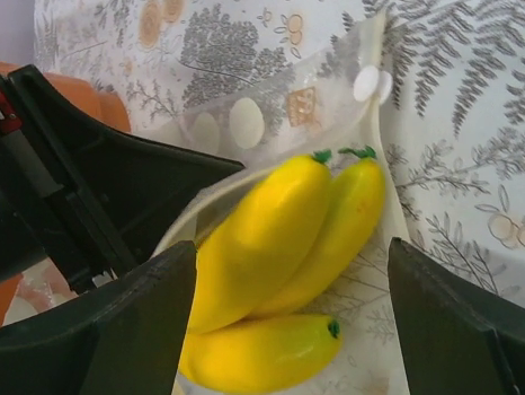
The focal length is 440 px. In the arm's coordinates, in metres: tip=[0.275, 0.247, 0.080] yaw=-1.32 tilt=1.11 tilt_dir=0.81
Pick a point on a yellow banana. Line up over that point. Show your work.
Yellow banana: at (268, 356)
Where the gripper would land: (404, 237)
Gap right in the image ≈ -0.028 m
Gap up in the image ≈ -0.046 m
Image right, in the arm's axes = (cos(yaw), sin(yaw)) = (cos(-1.32), sin(-1.32)) = (0.248, -0.969)
Image up, in the arm's axes = (-sin(yaw), cos(yaw)) = (0.969, 0.248)
Move = gap right × image right + gap up × image up = -0.028 × (0.248, -0.969) + (-0.046) × (0.969, 0.248) = (-0.052, 0.016) m
Goal = tip + move = (0.275, 0.247) + (-0.052, 0.016) = (0.223, 0.263) m
Distance to move = √((-0.052)² + 0.016²) = 0.054 m
Lined up to begin with (within 0.02 m)? 0.054 ≥ 0.02, so no
